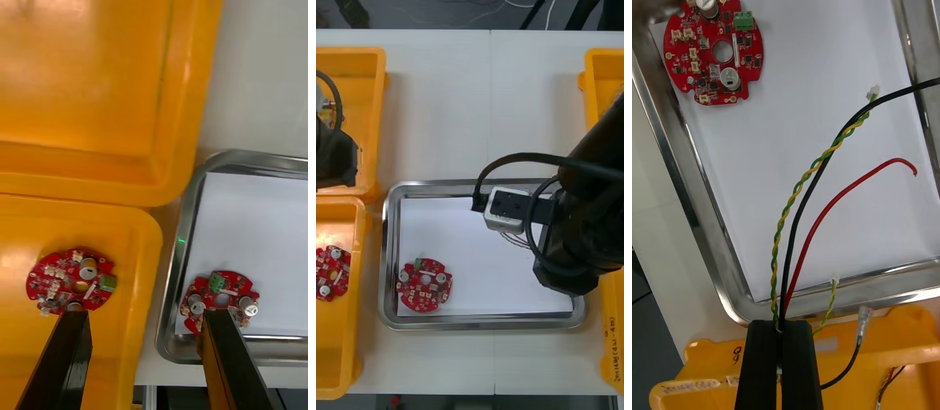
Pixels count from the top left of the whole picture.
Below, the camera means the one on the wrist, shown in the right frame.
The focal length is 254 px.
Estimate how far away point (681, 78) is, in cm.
23.2
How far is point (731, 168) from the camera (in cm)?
25.7
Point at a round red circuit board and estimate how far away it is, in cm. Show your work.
Pixel: (713, 55)
Opposite edges: (663, 52), (763, 52)
Size in pixels = 763 - 663 = 100 px
Real size ≈ 9.1 cm
Depth = focal length × real size / size in pixels = 254 × 9.1 / 100 = 23.1 cm
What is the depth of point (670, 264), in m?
0.295
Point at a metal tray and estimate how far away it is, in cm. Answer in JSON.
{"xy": [689, 211], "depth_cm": 24.2}
